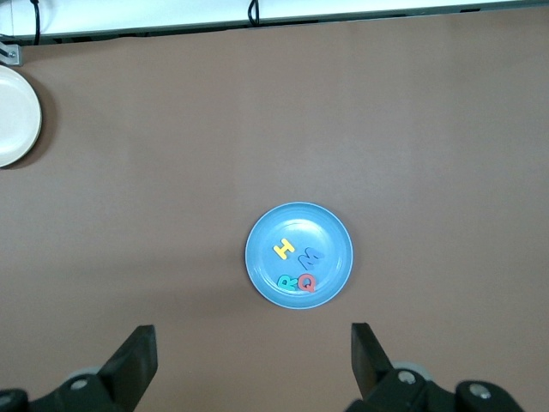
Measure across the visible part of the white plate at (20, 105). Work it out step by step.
True size ≈ 15.8 cm
Edge pixels: (20, 75), (20, 157)
Apparent size = 157 - 75 = 82 px
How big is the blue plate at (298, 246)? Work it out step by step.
True size ≈ 19.6 cm
Edge pixels: (245, 255), (352, 255)
Apparent size = 352 - 245 = 107 px
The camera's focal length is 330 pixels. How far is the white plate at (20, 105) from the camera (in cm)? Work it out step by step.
Distance = focal length * true size / apparent size = 330 * 15.8 / 82 = 63.6 cm
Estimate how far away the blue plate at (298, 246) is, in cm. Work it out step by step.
Distance = focal length * true size / apparent size = 330 * 19.6 / 107 = 60.4 cm
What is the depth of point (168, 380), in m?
0.639
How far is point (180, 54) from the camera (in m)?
0.646
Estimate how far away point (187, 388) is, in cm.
63.8
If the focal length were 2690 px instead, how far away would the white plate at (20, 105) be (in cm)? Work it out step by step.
Distance = focal length * true size / apparent size = 2690 * 15.8 / 82 = 518.3 cm
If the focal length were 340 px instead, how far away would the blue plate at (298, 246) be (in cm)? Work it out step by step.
Distance = focal length * true size / apparent size = 340 * 19.6 / 107 = 62.3 cm
